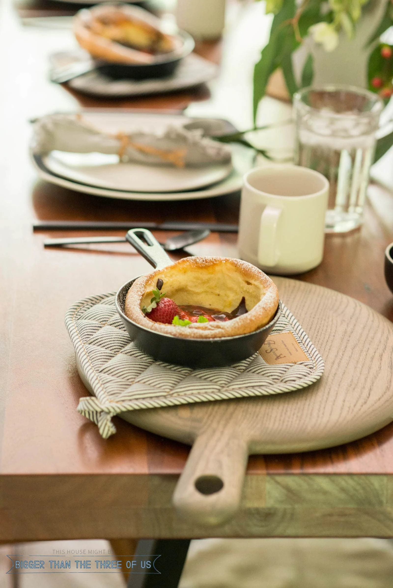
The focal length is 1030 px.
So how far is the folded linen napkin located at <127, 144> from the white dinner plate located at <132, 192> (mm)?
Just about 87 millimetres.

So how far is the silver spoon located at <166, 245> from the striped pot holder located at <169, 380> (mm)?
Just about 261 millimetres.

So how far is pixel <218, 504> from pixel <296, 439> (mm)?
Just about 100 millimetres.

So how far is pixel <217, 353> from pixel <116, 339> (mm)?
Just about 95 millimetres.

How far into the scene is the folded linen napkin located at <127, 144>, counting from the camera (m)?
Roughly 1.186 metres from the viewpoint.

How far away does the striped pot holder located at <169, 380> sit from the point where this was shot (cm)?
It's about 81.0 centimetres away.

